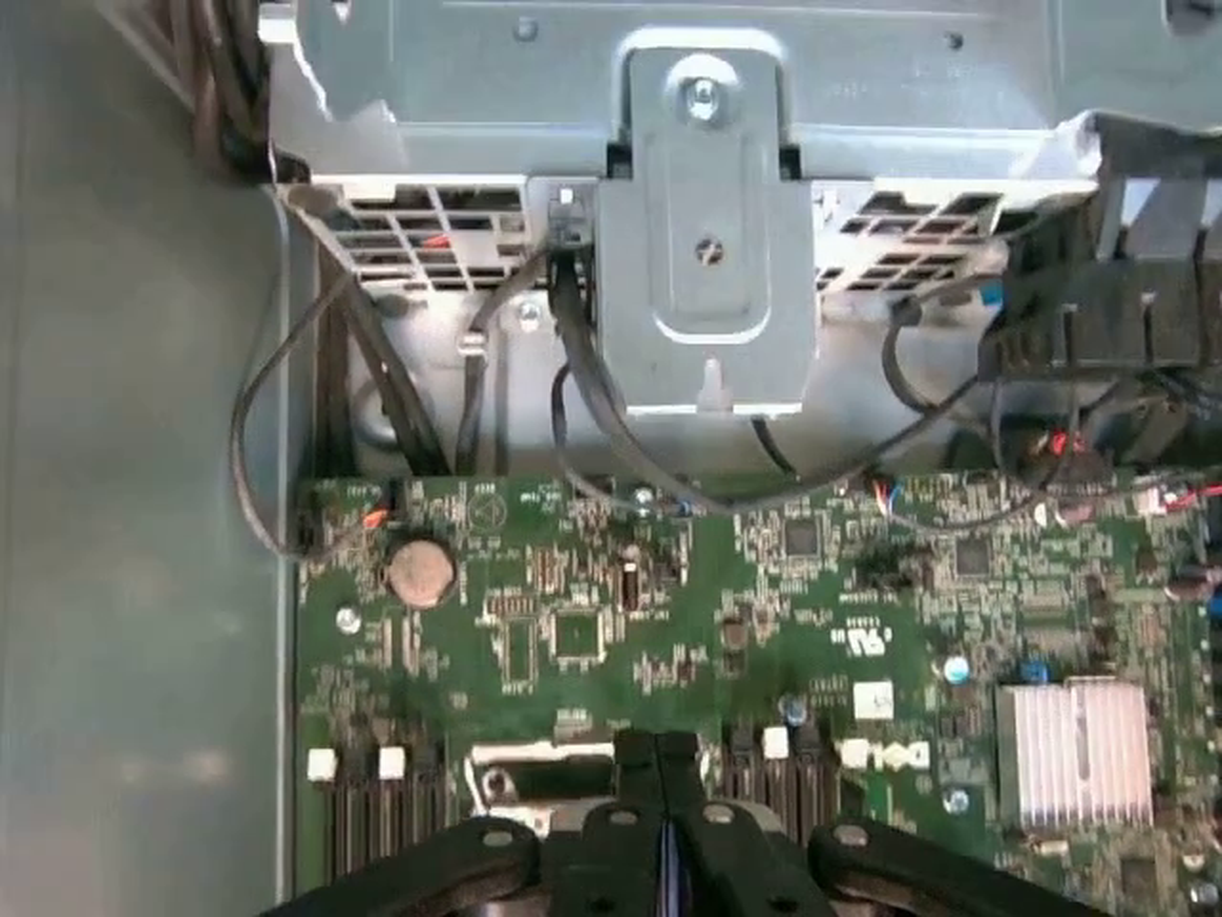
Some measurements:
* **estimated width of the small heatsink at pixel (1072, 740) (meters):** 0.05
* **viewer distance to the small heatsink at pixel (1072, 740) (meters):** 0.24
